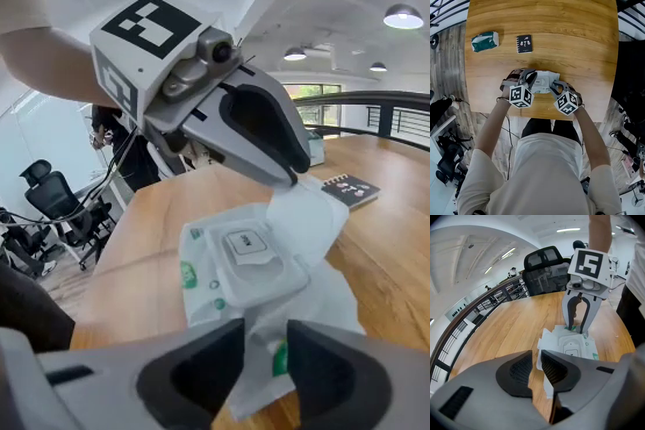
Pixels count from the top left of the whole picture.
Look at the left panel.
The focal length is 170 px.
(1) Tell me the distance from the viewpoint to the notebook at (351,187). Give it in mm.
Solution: 238 millimeters
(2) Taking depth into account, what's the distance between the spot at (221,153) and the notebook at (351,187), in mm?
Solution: 244 millimeters
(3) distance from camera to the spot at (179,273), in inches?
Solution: 8.8 inches
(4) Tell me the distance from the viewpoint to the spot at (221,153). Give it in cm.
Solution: 13.8 centimeters
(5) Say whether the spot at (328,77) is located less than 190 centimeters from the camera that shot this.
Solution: No
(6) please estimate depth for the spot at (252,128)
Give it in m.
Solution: 0.165 meters
